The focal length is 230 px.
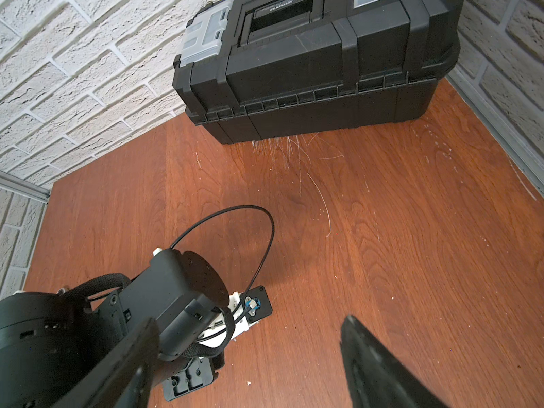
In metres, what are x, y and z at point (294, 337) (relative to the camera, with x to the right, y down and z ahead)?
(0.031, 0.179, 0.338)

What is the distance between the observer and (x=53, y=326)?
139mm

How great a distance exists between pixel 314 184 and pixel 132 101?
0.514 metres

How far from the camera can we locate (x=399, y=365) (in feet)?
0.241

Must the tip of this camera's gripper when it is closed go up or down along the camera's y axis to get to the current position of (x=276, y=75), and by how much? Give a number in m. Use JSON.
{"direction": "up", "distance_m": 0.221}

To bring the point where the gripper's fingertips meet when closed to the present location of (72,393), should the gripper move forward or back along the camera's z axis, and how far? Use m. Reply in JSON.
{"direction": "back", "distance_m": 0.042}

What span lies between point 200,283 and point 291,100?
0.956ft

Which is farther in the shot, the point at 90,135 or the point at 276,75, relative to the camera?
the point at 90,135

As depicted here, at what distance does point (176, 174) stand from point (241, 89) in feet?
0.918

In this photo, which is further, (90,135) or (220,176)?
(90,135)

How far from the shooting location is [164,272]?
16.2cm

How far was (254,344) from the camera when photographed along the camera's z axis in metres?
0.352

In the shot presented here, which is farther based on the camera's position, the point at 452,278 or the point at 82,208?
the point at 82,208

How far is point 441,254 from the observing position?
12.69 inches

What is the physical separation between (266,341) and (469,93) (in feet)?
1.616

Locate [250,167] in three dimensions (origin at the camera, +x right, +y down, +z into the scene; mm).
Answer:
(-48, -71, 469)

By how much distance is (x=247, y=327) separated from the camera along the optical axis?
0.841ft

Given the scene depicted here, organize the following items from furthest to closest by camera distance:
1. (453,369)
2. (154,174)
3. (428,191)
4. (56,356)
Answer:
(154,174)
(428,191)
(453,369)
(56,356)

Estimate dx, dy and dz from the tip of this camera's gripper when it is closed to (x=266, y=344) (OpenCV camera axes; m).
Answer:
(-0.002, 0.147, 0.251)

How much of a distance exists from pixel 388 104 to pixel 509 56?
15.4cm

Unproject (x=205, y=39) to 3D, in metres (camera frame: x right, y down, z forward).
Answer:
(-0.112, -0.254, 0.365)

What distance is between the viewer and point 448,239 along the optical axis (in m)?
0.325

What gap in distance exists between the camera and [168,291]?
0.155m

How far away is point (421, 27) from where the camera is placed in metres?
0.258

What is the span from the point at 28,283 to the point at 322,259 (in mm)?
809

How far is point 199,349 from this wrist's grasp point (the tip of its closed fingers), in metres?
0.122

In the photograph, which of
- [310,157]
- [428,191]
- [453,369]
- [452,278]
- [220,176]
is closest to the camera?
[453,369]
